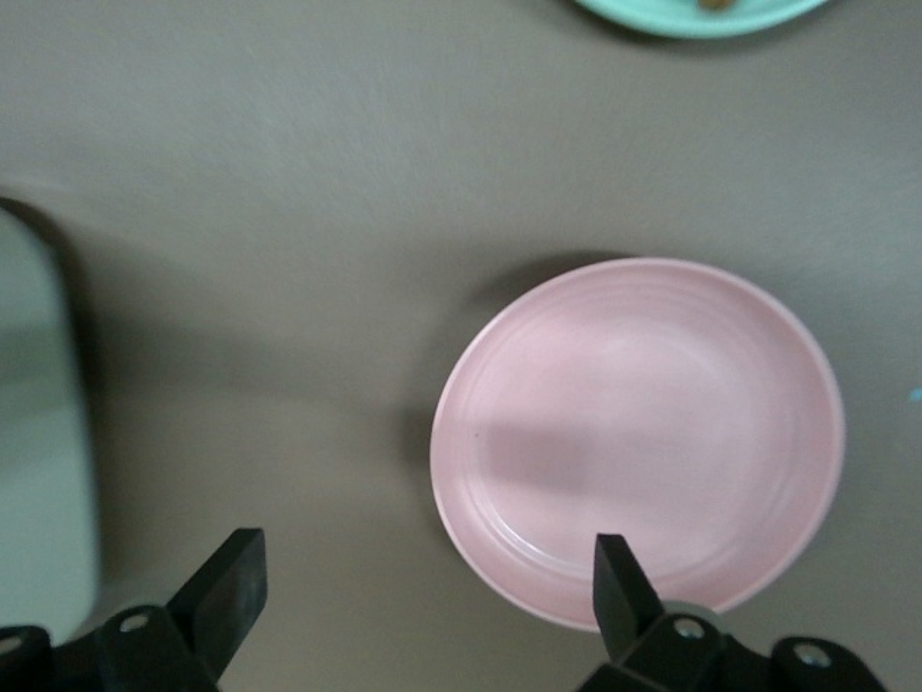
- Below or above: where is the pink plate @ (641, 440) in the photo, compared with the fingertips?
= above
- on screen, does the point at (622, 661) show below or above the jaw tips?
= below
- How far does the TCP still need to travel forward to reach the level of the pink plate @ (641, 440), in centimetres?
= 13.0
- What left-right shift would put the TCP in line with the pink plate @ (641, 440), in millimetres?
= 103 to the right
